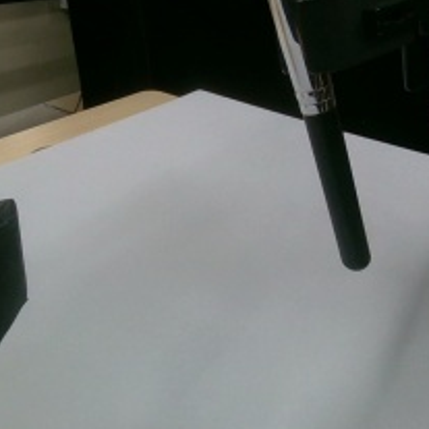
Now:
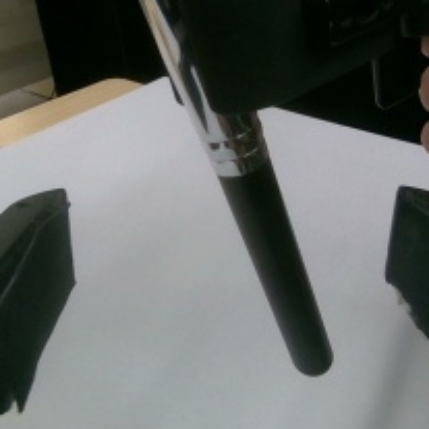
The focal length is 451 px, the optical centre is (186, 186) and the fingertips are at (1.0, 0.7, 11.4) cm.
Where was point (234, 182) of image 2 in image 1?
[315, 118]
